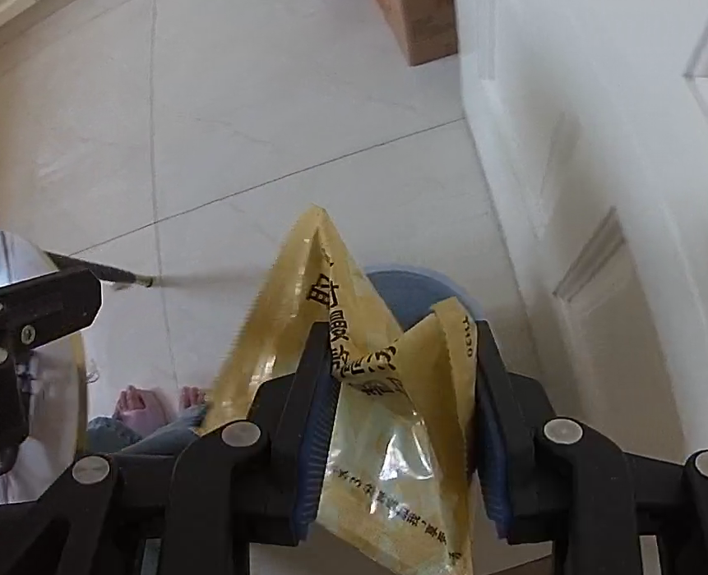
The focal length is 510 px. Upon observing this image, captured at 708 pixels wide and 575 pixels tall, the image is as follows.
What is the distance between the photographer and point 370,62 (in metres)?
1.010

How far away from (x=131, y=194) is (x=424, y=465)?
111.9 centimetres

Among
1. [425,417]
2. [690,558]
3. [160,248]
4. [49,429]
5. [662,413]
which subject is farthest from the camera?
[160,248]

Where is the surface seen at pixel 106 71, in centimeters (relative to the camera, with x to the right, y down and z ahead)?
(-70.5, -56.8, 120.4)

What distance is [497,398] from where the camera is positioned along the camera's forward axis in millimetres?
91

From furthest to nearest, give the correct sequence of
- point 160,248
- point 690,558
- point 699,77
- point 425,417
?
point 160,248 → point 699,77 → point 425,417 → point 690,558

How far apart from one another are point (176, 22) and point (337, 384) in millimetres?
1385

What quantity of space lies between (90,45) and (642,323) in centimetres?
156.6

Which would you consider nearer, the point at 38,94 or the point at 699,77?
the point at 699,77

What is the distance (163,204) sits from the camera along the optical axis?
103.8 cm

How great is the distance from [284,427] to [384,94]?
0.992 meters

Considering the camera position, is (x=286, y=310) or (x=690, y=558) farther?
(x=286, y=310)

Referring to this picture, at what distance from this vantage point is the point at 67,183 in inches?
44.49

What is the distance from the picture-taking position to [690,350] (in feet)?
0.768

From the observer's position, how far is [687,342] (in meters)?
0.237

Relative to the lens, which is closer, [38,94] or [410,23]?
[410,23]

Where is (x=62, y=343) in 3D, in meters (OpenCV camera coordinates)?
(-0.285, 0.065, 0.440)

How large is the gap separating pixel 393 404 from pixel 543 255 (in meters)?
0.520

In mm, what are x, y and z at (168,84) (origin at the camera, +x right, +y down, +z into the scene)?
(-472, -486, 1130)

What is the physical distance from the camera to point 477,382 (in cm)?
10.0

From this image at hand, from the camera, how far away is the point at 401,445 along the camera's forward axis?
0.112 metres

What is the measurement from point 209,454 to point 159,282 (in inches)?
38.89

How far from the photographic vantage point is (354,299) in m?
0.122
